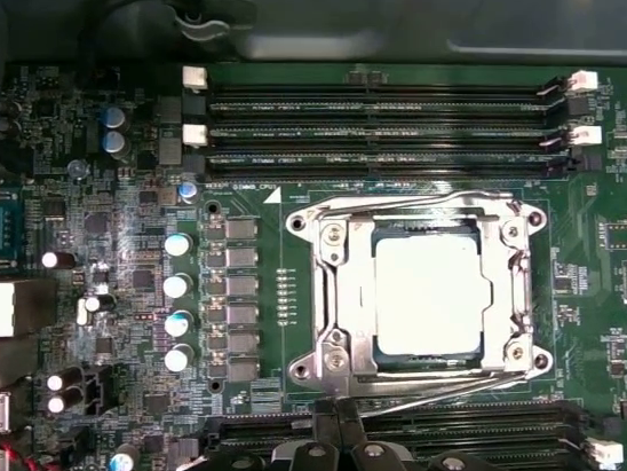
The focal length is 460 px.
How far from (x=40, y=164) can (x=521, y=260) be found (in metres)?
0.185

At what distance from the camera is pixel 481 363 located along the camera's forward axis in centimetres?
17.1

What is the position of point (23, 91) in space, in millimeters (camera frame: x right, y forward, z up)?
(-110, 167, 55)

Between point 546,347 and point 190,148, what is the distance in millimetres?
156

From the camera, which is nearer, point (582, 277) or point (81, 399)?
point (81, 399)

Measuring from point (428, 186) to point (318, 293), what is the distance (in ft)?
0.196

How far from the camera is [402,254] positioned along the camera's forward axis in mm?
169

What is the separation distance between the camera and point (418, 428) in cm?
17.0

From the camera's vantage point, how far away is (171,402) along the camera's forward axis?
0.166 metres

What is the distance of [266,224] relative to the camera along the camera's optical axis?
0.172 m

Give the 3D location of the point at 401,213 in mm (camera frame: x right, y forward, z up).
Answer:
(33, 175, 8)

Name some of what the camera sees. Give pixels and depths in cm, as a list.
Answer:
- closed cpu cover (514, 289): 17.4 cm

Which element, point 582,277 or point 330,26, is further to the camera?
point 582,277

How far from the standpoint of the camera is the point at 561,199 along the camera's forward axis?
18.4 centimetres

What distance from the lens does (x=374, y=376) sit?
0.170 m

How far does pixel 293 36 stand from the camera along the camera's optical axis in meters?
0.165

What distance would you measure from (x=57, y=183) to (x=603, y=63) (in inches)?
8.73
